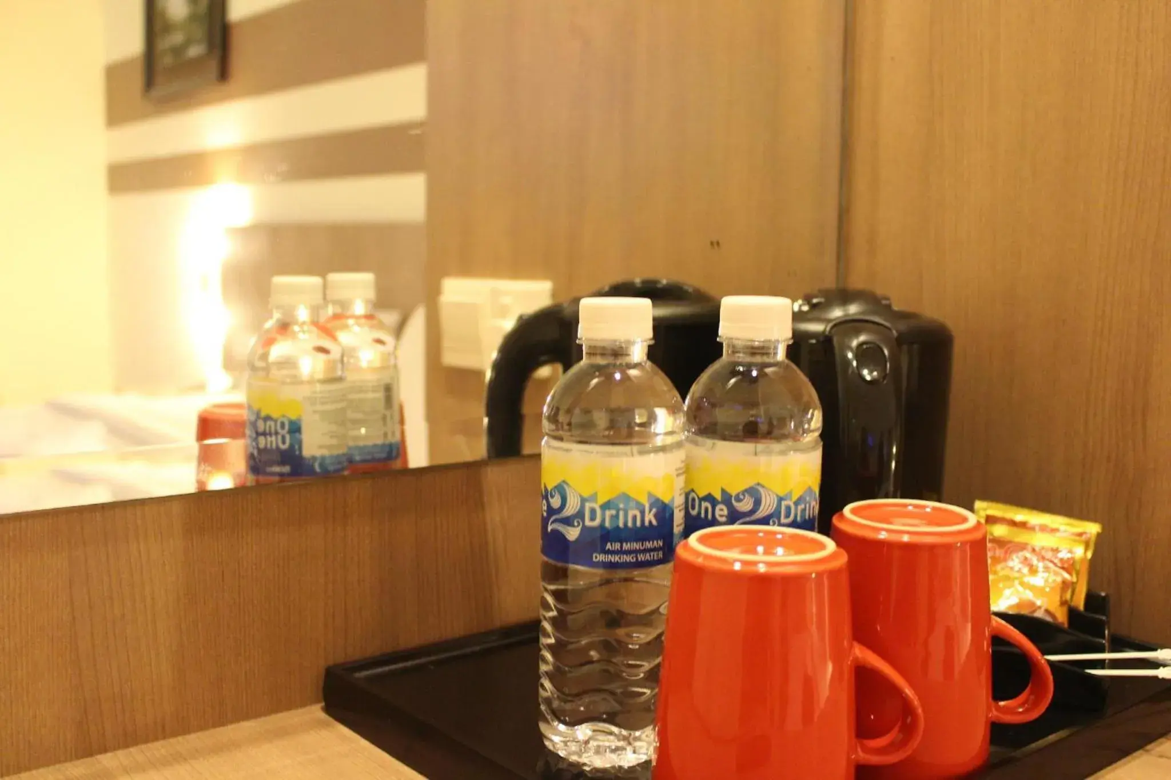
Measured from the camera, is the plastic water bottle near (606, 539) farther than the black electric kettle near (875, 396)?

Nope

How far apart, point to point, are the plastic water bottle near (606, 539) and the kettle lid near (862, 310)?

8.9 inches

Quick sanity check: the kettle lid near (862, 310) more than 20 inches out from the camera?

Yep

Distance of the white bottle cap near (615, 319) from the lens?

27.5 inches

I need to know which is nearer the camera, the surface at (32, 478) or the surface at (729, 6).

The surface at (32, 478)

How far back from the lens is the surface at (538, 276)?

38.6 inches

